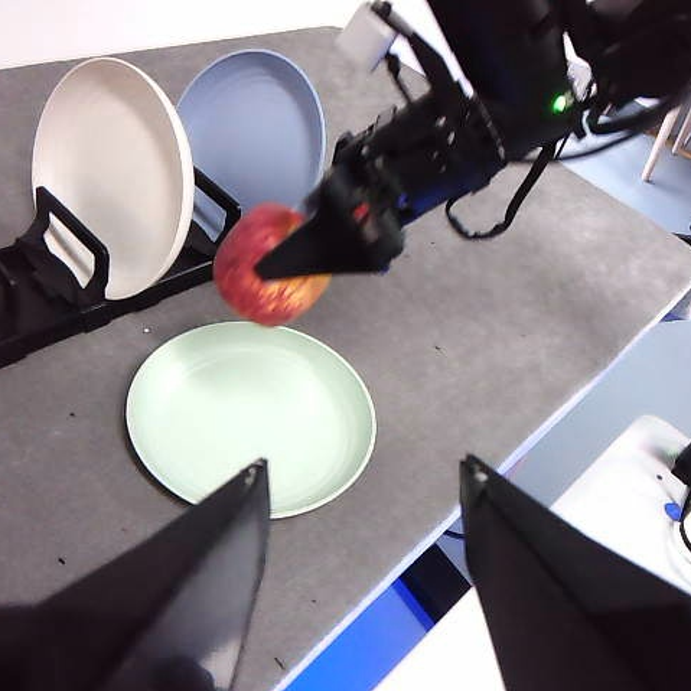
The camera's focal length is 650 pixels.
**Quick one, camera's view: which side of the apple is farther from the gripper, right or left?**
left

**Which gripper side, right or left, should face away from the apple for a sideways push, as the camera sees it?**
right

